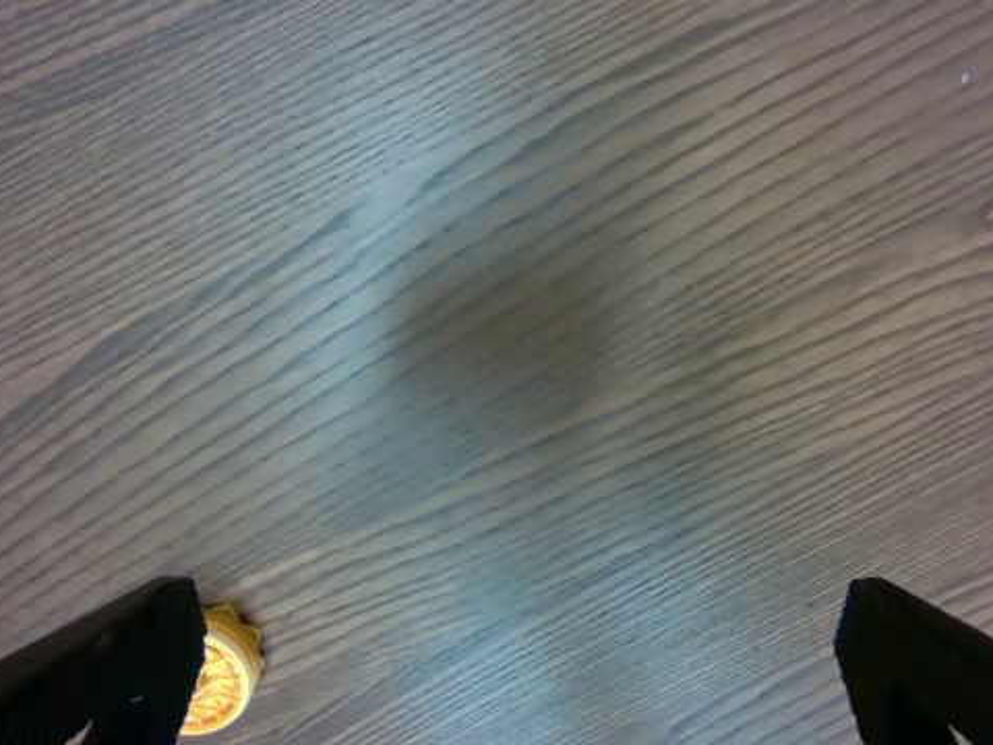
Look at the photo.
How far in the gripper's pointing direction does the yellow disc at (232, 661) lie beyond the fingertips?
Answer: 5.1 in.
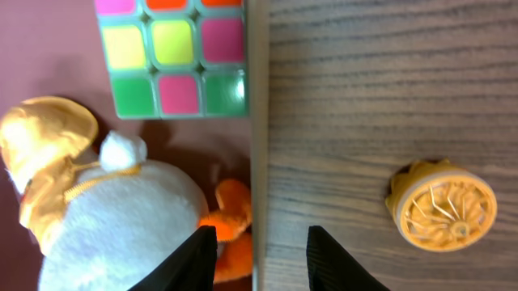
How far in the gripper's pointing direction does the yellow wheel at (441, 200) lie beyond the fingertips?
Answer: 1.8 in.
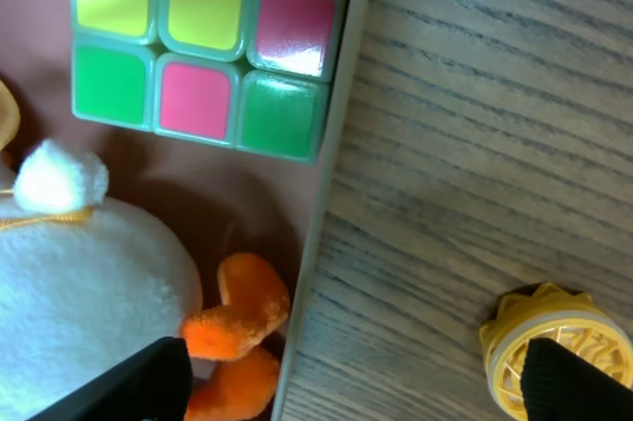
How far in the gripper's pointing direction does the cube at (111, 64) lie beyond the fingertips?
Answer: 1.3 in.
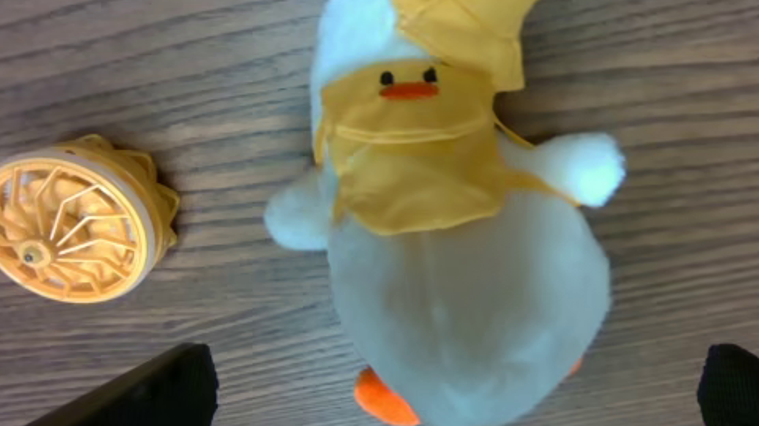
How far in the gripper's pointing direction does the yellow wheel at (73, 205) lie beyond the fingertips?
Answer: 2.5 in.
